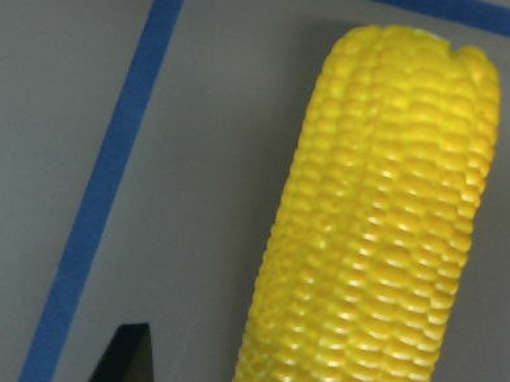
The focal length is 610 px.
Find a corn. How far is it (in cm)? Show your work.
Location: (366, 254)
Edge pixels: (276, 216), (460, 270)
Span in pixels = sqrt((460 - 276)**2 + (270 - 216)**2) = 192 px
Actual span ~ 4.8 cm
Distance = focal length * actual span / span in pixels = 610 * 4.8 / 192 = 15.2 cm
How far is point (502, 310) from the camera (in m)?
0.184
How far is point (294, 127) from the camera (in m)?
0.194
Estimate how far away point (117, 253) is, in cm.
18.9
